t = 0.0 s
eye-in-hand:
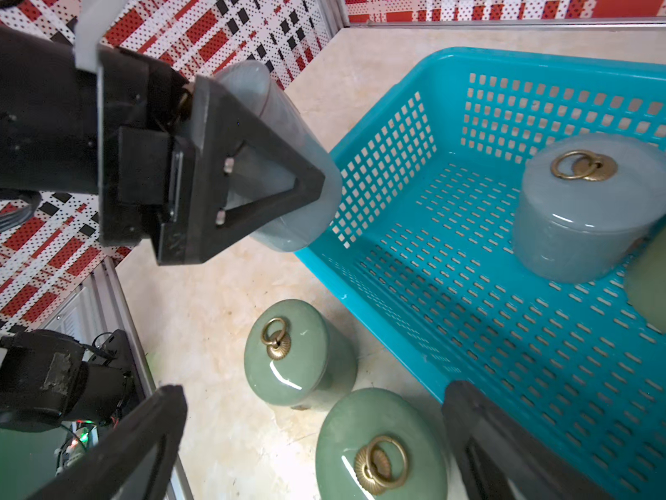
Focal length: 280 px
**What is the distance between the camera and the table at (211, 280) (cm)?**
It's roughly 42.1 centimetres from the lens.

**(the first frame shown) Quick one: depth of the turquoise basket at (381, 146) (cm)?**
It's roughly 32.7 centimetres from the lens.

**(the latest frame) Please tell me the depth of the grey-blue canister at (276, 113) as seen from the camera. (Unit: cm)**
I'd estimate 13.5 centimetres.

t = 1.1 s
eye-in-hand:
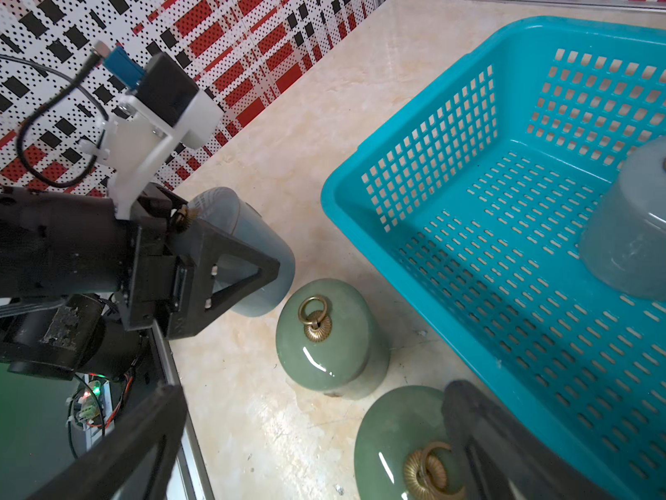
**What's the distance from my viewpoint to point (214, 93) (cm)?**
I'd estimate 54.2 centimetres.

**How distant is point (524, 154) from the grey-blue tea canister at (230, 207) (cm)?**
I get 33.1 centimetres.

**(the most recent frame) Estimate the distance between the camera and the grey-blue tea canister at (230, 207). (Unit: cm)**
Maybe 20.4 centimetres.

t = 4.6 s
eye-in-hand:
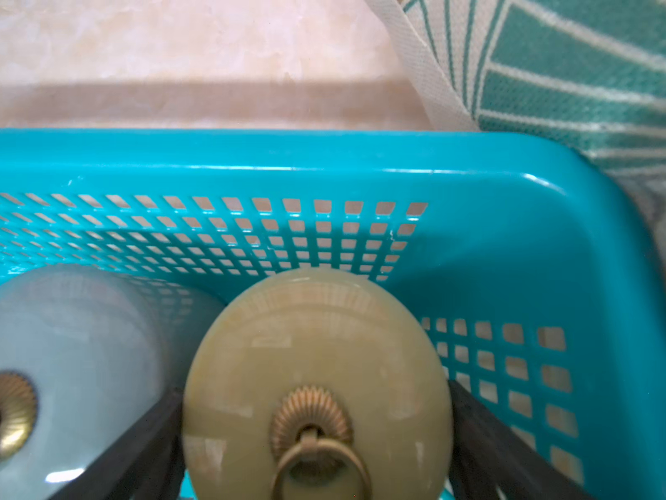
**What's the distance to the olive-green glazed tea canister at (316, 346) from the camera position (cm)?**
Maybe 7.7 centimetres.

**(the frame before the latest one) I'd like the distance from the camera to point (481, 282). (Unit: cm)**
Approximately 28.6 centimetres.

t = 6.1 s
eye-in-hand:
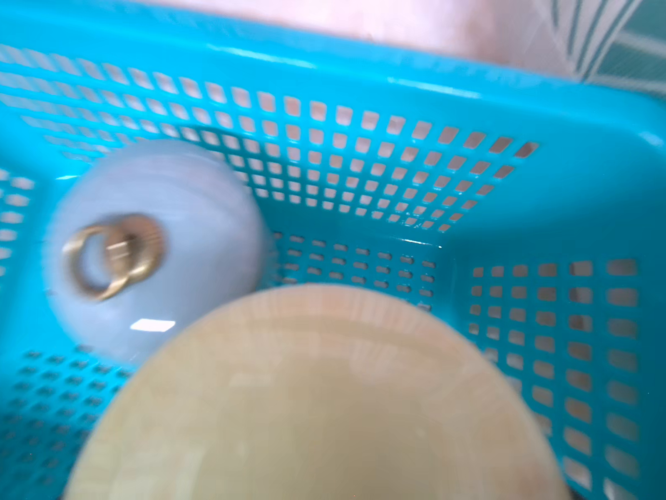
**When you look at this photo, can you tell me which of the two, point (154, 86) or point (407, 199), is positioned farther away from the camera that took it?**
Looks like point (407, 199).

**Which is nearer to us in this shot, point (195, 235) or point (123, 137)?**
Point (195, 235) is closest.

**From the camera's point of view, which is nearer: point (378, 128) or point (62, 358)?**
Going with point (378, 128).

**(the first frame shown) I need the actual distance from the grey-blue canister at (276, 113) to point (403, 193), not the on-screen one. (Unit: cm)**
I'd say 25.9 centimetres.

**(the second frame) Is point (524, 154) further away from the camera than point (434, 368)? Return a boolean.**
True

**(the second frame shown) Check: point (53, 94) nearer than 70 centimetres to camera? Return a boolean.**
True

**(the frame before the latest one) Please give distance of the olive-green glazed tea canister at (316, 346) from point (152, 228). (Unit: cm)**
Around 9.5 centimetres.

